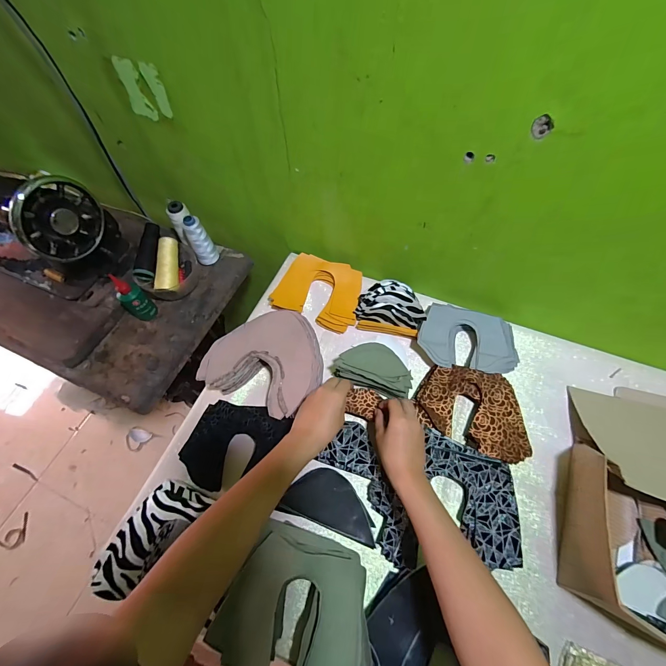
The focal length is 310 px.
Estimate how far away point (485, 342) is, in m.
0.554
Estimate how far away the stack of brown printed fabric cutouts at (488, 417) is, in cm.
51.1
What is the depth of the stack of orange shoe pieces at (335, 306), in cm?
62.8
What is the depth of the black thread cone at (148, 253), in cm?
62.7
